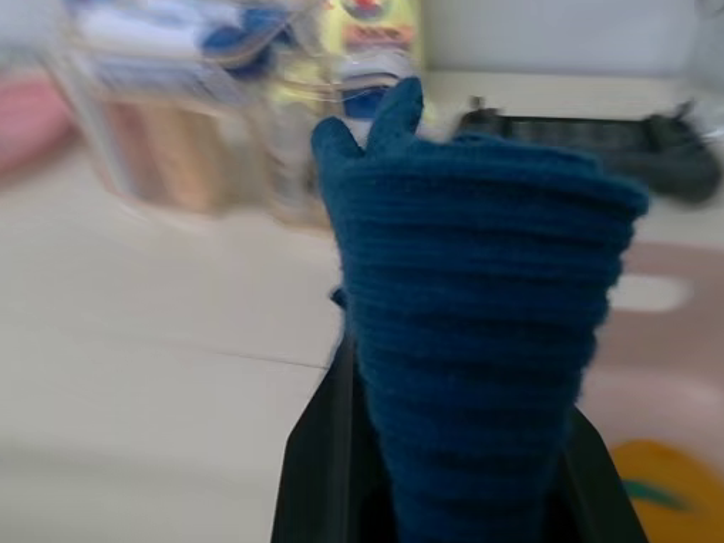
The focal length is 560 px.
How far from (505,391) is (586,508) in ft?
0.058

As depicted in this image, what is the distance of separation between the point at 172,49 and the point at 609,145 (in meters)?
0.336

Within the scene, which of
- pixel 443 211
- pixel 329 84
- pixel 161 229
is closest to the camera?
pixel 443 211

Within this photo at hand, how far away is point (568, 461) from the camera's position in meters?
0.065

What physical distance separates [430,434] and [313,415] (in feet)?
0.059

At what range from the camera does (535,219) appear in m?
0.054

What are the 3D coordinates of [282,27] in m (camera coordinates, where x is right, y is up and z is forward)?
(-0.051, 0.156, 0.352)

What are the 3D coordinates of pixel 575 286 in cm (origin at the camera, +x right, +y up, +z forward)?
(2.2, -0.2, 5.6)

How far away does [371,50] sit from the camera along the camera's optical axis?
0.363 m

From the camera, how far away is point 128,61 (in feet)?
1.112

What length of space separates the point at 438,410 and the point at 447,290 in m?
0.012

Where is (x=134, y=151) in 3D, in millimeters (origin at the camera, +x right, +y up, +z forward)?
(-186, 98, 457)

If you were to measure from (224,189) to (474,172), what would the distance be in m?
0.442

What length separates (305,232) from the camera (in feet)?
1.471

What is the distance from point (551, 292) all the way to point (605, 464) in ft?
0.083

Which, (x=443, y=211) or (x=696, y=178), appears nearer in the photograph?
(x=443, y=211)

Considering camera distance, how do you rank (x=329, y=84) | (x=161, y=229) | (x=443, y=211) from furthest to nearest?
1. (x=161, y=229)
2. (x=329, y=84)
3. (x=443, y=211)

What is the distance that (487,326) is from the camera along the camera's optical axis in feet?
0.180

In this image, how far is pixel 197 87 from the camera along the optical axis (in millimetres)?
331

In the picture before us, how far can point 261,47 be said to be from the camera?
336 millimetres

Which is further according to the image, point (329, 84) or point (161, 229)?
point (161, 229)

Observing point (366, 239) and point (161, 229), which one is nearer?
point (366, 239)

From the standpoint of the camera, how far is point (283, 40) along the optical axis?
1.156ft
